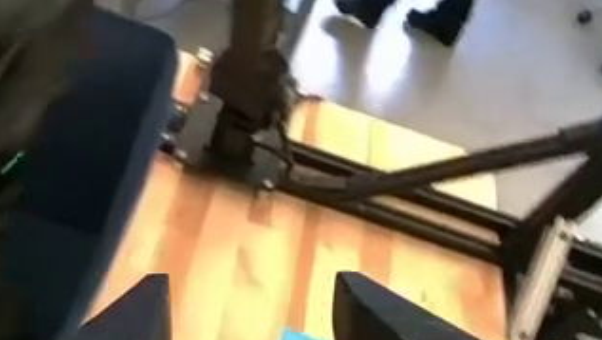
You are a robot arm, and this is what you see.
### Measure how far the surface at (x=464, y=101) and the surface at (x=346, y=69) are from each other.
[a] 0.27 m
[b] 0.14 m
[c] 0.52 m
[c] 0.52 m

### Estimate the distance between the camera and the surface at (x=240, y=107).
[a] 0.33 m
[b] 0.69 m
[b] 0.69 m

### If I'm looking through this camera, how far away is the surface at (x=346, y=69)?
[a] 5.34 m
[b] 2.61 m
[b] 2.61 m

